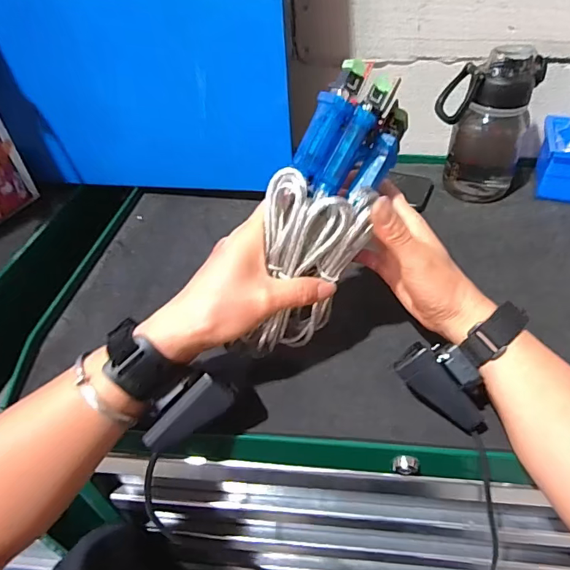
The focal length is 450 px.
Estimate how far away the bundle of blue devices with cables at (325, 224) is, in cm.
33.7
